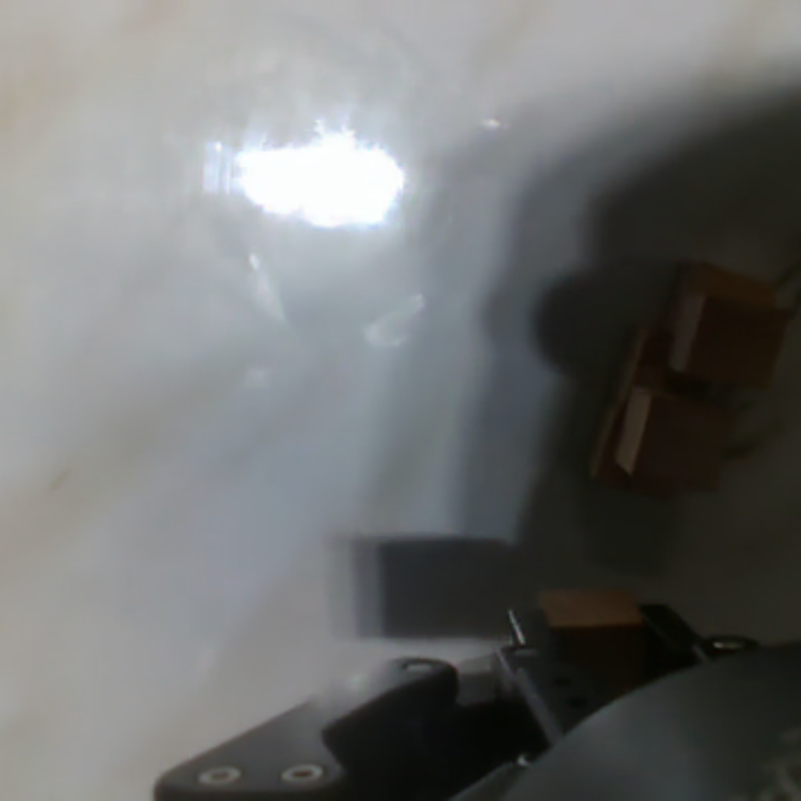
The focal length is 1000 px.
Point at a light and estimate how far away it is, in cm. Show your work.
Location: (330, 181)
Edge pixels: (234, 179), (403, 179)
Apparent size = 403 - 234 = 169 px
True size ≈ 4.4 cm
Depth = focal length · true size / apparent size = 1000 · 4.4 / 169 = 26.0 cm
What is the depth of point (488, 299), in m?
0.27
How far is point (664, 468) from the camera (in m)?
0.23
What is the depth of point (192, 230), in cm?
26.2
